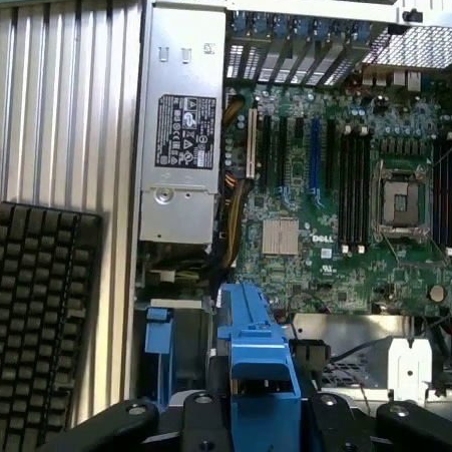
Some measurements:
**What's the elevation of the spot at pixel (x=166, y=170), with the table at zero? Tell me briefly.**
Its height is 17 cm.

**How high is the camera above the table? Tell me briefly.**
It's 50 cm up.

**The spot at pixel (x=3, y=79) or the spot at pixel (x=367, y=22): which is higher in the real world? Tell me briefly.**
It's the spot at pixel (x=367, y=22).

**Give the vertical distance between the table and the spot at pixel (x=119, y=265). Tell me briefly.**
It's 0 cm up.

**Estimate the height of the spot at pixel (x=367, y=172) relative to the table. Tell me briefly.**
Its height is 2 cm.

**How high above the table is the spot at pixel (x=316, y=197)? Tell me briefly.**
It's 3 cm up.

